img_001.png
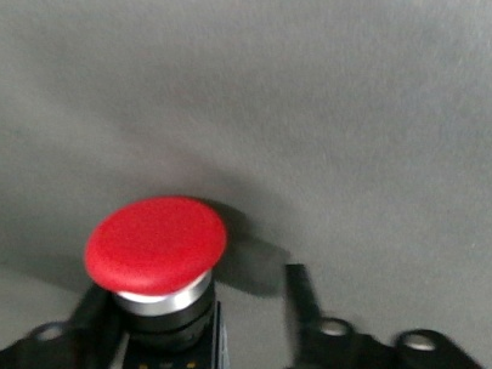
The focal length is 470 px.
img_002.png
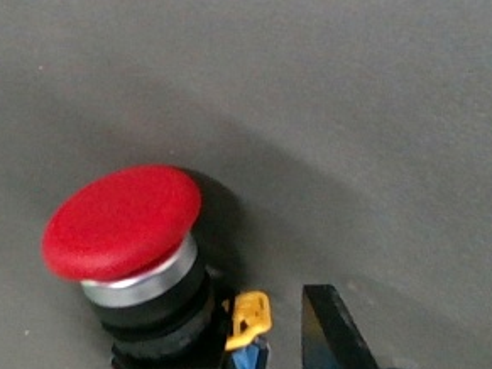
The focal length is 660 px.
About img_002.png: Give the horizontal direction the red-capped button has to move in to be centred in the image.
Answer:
right
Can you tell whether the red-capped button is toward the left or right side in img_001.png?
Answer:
left
